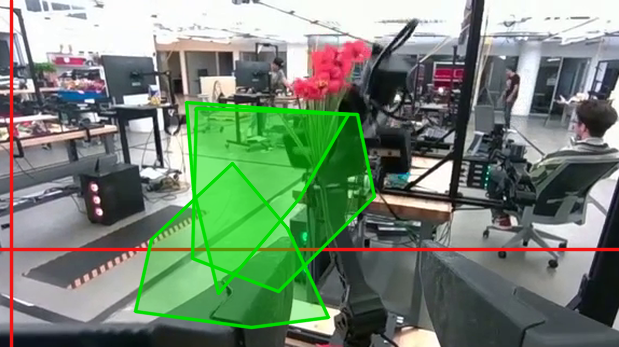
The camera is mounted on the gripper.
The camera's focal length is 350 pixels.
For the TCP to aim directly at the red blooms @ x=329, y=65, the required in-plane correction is 1 centimeter left and 6 centimeters up.
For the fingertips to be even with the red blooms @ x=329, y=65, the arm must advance 34 centimeters.
